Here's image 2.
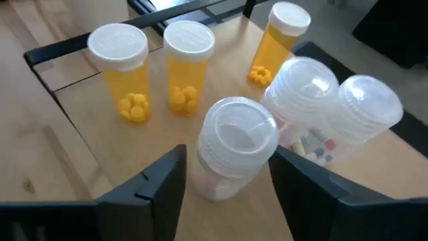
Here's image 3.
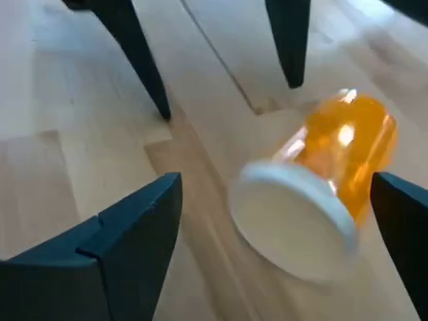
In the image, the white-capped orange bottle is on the right.
